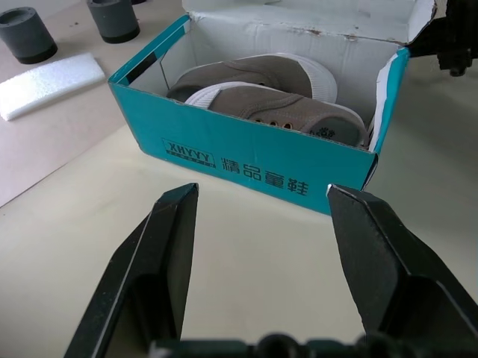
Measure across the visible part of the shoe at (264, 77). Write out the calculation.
Physical size ≈ 14.5 cm
Edges: (180, 77), (334, 78)
Size in pixels = √((334 - 180)² + (78 - 77)²) = 154 px
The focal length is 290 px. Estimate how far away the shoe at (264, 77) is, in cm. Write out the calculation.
Depth = focal length × physical size / size in pixels = 290 × 14.5 / 154 = 27.3 cm
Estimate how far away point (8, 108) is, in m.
0.377
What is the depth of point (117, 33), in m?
0.450
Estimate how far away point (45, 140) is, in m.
0.342
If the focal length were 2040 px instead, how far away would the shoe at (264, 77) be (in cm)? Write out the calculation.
Depth = focal length × physical size / size in pixels = 2040 × 14.5 / 154 = 192.1 cm
